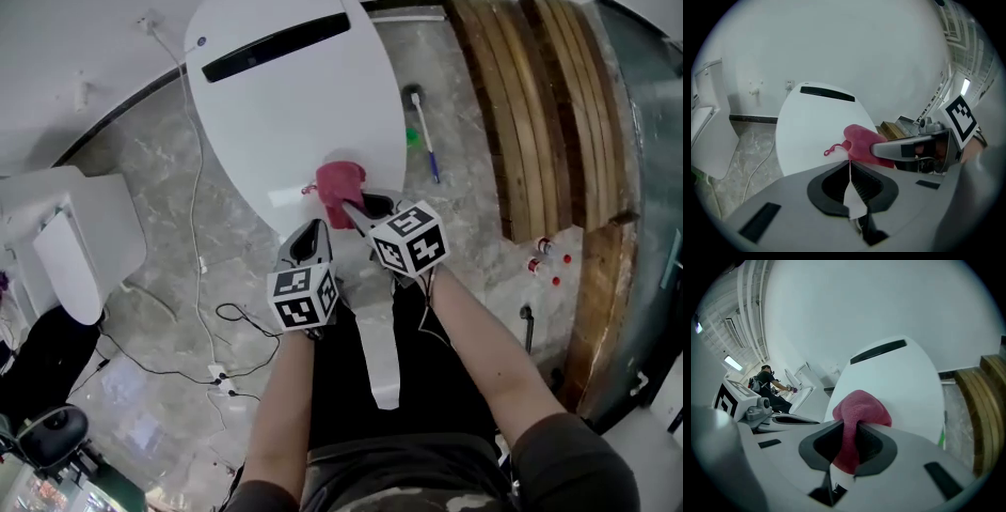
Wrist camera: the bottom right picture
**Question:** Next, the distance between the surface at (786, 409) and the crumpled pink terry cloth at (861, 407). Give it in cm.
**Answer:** 167.0cm

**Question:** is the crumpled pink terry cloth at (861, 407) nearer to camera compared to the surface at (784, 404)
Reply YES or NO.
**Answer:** YES

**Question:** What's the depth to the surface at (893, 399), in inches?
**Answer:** 6.5in

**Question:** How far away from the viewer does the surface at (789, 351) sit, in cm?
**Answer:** 125.0cm

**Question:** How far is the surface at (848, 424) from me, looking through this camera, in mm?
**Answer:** 92mm

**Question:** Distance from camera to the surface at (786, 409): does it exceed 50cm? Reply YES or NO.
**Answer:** YES

